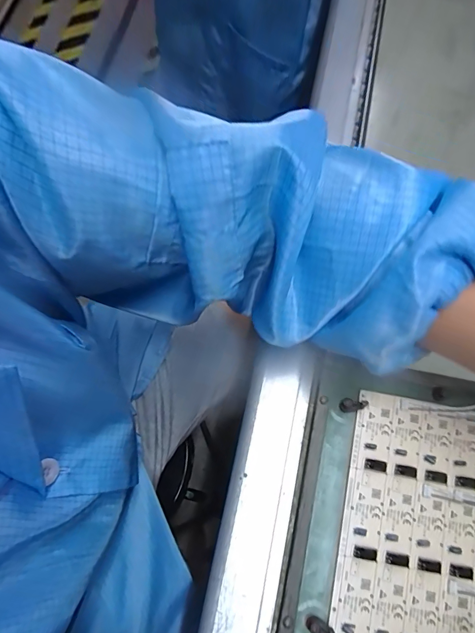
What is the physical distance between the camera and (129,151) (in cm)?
21.5

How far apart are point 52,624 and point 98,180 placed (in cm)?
27.6

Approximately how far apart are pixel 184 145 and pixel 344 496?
24.3 cm

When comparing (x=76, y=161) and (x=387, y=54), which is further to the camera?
(x=387, y=54)

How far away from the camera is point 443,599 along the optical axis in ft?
0.670

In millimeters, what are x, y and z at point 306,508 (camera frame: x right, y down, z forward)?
(52, 145, 238)

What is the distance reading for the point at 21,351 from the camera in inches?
9.33

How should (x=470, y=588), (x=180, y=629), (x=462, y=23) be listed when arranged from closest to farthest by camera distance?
(x=470, y=588), (x=180, y=629), (x=462, y=23)

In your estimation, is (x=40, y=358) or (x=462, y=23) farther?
(x=462, y=23)

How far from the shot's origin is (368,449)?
261mm

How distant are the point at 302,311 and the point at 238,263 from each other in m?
0.053

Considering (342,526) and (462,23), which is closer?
(342,526)

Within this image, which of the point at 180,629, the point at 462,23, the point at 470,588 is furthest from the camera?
the point at 462,23

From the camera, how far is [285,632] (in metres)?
0.198

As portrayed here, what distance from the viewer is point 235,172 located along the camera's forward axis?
0.206 m

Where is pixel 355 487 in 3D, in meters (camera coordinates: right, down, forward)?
(0.093, 0.135, 0.249)

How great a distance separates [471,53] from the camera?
2.192 ft

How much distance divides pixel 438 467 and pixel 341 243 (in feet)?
0.611

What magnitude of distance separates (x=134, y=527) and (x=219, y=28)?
2.865 feet

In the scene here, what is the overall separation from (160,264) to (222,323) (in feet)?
0.903

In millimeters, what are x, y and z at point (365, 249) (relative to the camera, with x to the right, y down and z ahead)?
(77, -32, 218)

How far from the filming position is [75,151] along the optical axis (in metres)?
0.206

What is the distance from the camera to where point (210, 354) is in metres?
0.527
